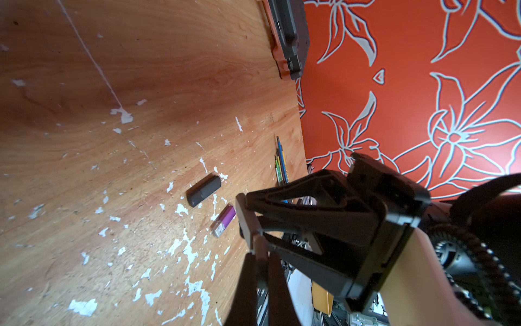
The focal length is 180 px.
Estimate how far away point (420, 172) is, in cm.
63.8
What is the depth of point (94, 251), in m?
0.140
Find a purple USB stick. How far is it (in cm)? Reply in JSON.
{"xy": [224, 221], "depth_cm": 26.6}
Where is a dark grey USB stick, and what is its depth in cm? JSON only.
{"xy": [203, 190], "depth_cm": 23.2}
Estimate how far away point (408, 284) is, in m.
0.119
